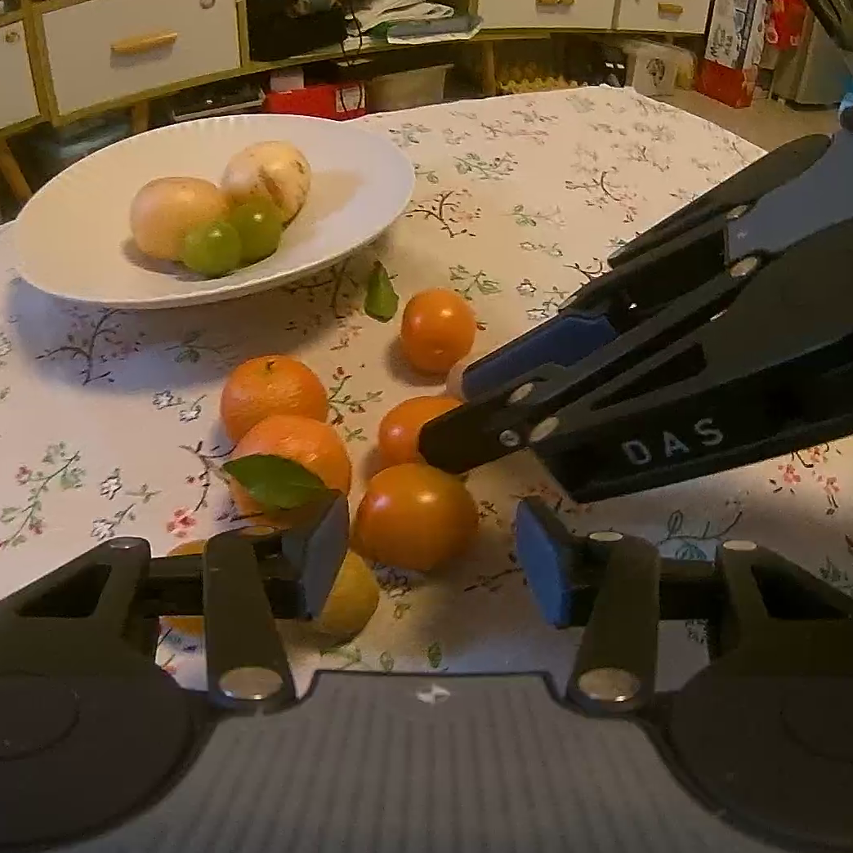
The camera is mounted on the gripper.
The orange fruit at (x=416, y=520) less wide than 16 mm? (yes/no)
no

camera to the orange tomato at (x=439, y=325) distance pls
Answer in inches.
Approximately 9.3 in.

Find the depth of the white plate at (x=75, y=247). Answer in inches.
10.4 in or so.

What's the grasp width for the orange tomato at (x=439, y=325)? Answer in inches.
About 1.1 in, judging by the image.

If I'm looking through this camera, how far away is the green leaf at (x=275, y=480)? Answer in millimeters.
Maybe 165 mm.

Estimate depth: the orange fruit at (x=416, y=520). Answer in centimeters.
16.9 cm from the camera.

